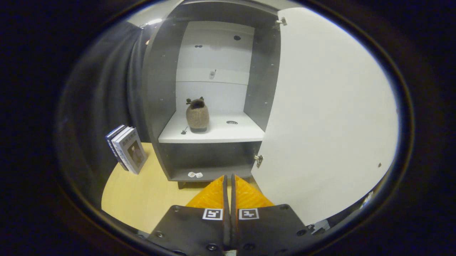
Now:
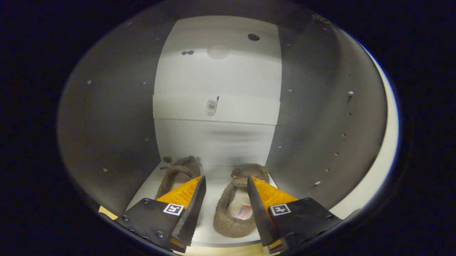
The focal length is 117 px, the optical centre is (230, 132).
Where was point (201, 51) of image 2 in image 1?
[206, 46]
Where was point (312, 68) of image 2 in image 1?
[263, 55]
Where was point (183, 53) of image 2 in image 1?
[195, 46]
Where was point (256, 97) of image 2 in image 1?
[236, 70]
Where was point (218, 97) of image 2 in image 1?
[215, 70]
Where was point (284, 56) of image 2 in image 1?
[253, 49]
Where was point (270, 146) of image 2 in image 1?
[245, 98]
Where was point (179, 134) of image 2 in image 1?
[192, 90]
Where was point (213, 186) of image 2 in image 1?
[214, 115]
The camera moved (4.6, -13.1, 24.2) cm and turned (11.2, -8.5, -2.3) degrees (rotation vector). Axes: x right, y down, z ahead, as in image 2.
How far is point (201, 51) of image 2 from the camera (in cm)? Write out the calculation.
Match in image 1: (206, 46)
Lens distortion: too large to triangulate
Depth ≈ 22.1 cm
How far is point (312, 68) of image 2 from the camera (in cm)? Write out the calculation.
Match in image 1: (263, 55)
Lens distortion: too large to triangulate
Depth ≈ 13.6 cm
